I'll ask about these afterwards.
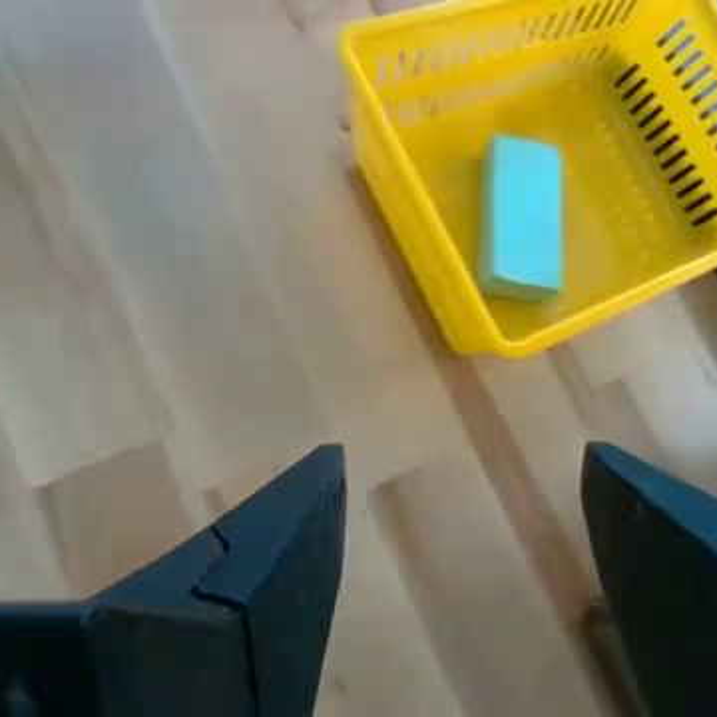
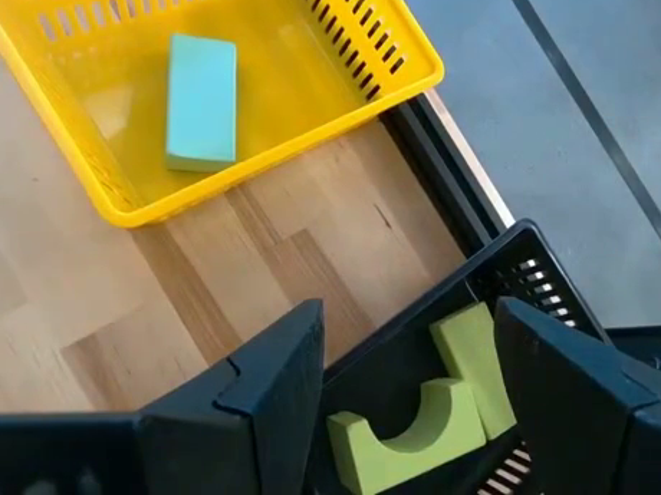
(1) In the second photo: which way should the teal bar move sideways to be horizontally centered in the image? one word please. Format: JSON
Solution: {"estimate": "right"}
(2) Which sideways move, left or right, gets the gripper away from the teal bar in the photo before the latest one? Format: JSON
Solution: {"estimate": "left"}
